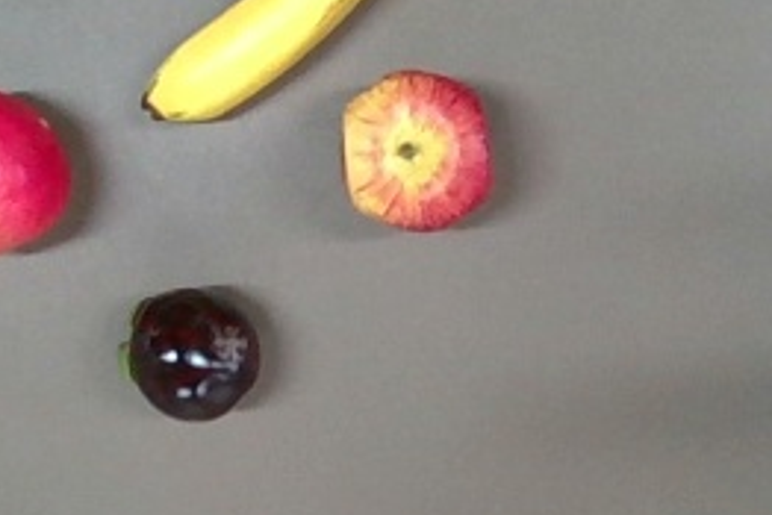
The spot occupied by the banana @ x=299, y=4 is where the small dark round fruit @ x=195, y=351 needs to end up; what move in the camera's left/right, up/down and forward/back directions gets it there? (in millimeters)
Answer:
47 millimeters to the right / 151 millimeters up / 16 millimeters back.
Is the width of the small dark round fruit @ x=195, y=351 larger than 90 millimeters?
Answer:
No.
